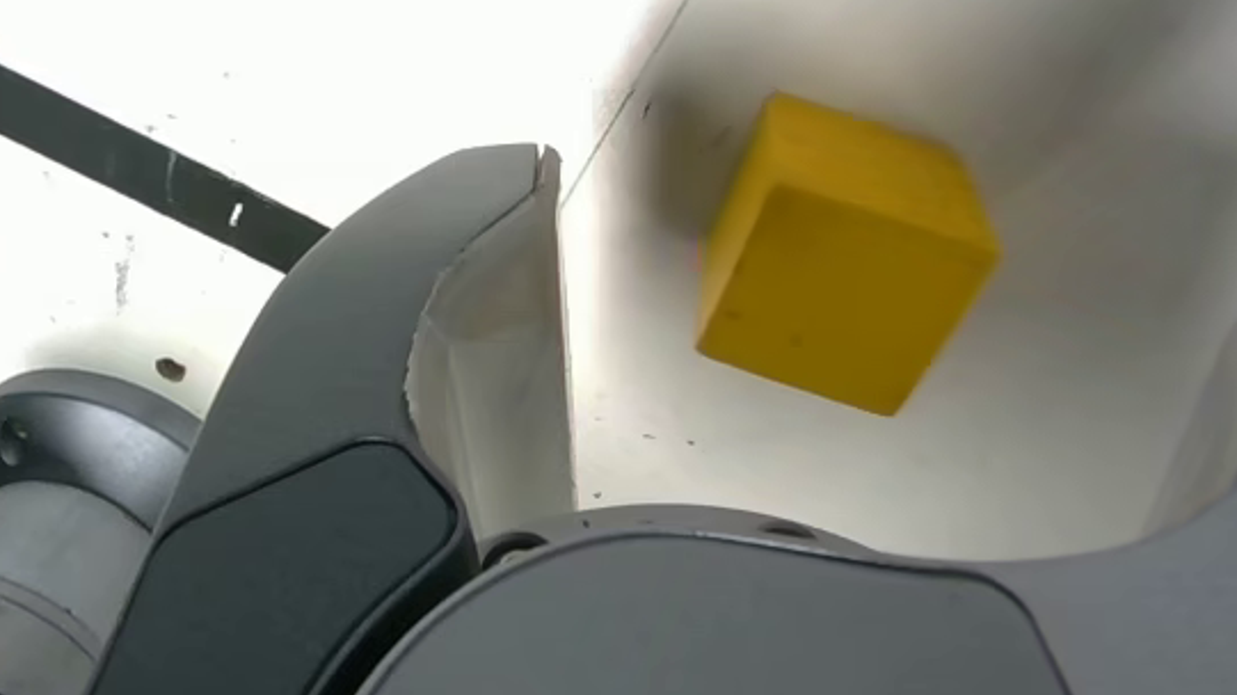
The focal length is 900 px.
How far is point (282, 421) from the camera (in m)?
0.08
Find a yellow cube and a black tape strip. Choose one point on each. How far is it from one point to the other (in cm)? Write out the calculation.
Yellow cube: pixel (854, 245), depth ≈ 15.0 cm
Black tape strip: pixel (126, 161), depth ≈ 21.8 cm
Gap across the image ≈ 15.6 cm
Depth gap = 21.8 − 15.0 = 6.8 cm
Straight-line distance = √(gap across the image² + depth gap²) = √(15.6² + 6.8²) = 17.0 cm
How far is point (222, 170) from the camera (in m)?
0.21
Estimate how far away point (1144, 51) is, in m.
0.16
